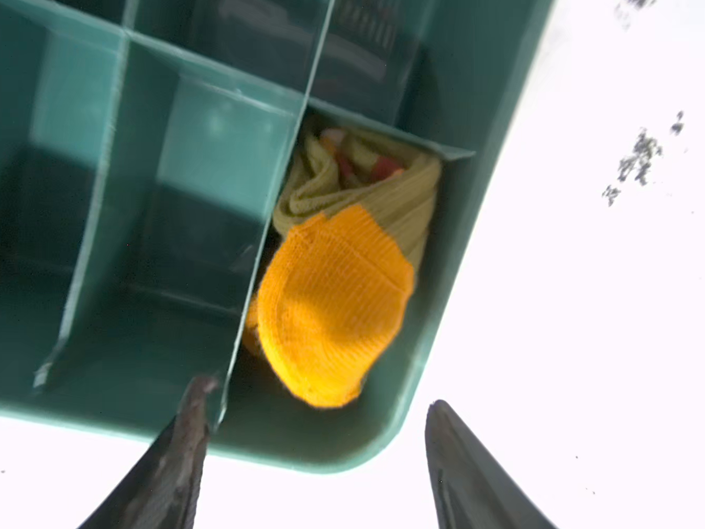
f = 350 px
- Vertical direction from the gripper axis to the green divider tray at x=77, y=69 in wrist view: up
- the green divider tray sideways correction (m; positive means left): +0.113
